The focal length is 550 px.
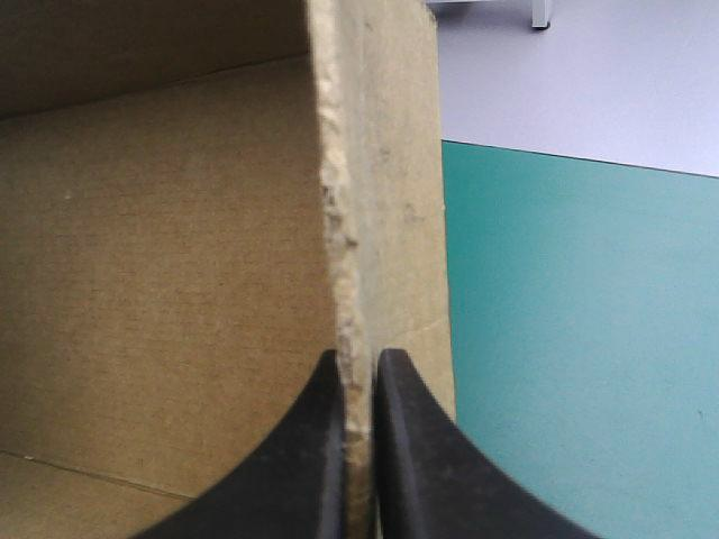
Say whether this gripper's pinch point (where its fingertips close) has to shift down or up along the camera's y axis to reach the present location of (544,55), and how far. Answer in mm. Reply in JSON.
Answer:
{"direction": "up", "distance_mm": 595}

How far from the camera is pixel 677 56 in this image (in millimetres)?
1520

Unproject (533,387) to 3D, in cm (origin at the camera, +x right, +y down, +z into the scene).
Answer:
(13.2, 11.0, 42.3)

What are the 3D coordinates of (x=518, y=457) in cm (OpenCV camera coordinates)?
(11.4, 15.2, 39.7)

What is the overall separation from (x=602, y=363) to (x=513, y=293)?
0.288 feet

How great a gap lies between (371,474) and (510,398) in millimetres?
354

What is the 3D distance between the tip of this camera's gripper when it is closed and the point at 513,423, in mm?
327

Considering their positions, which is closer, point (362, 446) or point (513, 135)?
point (362, 446)

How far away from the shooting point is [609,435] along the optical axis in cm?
38.9

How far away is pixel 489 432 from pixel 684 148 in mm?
1205

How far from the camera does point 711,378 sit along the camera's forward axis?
392mm

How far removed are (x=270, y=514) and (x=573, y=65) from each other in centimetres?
175.8

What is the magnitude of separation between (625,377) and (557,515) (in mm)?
391

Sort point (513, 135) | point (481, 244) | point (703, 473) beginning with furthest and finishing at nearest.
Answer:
point (513, 135), point (481, 244), point (703, 473)

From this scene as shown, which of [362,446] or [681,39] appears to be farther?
[681,39]

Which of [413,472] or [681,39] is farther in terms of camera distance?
[681,39]

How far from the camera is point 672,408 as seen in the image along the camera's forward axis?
38.8 centimetres

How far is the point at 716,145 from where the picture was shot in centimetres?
131.7

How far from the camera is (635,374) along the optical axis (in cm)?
40.8

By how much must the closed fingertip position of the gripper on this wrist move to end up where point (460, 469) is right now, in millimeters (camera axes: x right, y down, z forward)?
(12, -2, -47)

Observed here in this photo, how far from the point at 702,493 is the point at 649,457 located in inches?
1.37

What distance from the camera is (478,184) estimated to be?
1.824 feet

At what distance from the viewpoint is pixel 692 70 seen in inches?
58.20

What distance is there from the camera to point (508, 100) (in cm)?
160.3

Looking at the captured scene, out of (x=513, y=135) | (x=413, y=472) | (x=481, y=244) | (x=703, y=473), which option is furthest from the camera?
(x=513, y=135)

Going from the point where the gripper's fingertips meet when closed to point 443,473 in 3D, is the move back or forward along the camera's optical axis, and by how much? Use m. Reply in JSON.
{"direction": "back", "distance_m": 0.048}

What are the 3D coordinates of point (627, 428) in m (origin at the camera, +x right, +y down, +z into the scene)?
(0.187, 0.128, 0.389)
